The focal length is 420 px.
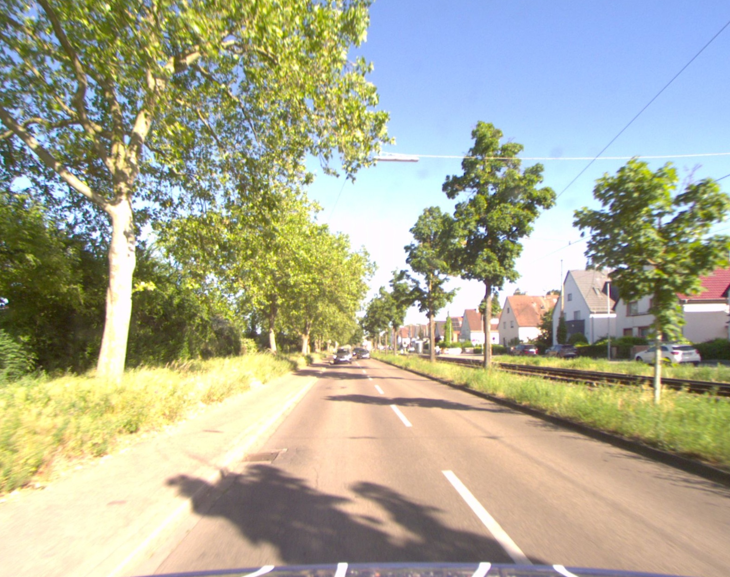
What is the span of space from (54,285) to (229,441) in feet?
25.5

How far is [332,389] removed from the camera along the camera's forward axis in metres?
16.2

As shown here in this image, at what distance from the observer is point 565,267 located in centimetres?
5085

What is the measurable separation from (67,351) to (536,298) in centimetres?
7959

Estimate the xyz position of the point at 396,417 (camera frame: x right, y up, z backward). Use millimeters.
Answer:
(753, -3105, -9766)

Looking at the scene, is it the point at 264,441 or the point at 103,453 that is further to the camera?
the point at 264,441

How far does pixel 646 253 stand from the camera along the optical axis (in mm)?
7163

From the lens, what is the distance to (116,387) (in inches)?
300

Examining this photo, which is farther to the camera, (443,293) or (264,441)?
(443,293)

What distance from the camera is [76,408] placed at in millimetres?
6289

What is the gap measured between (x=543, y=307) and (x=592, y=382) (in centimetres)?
6643

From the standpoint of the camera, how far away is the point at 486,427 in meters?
8.51

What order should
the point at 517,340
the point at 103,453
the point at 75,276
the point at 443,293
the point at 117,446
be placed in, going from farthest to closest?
the point at 517,340, the point at 443,293, the point at 75,276, the point at 117,446, the point at 103,453

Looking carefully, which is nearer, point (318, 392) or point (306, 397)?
point (306, 397)

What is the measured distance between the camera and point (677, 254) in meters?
7.74

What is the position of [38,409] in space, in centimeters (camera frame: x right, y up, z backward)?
(-509, -187, -607)

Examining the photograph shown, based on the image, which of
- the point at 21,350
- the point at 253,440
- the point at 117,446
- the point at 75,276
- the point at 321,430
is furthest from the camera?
the point at 75,276

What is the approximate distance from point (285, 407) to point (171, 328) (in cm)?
1503

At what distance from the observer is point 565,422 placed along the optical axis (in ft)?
25.5

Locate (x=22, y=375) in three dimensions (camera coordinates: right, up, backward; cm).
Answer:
(-1019, -255, -1173)

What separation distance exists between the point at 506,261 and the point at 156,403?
1260 cm

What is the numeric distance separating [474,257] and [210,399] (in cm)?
1268

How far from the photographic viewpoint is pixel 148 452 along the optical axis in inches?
237
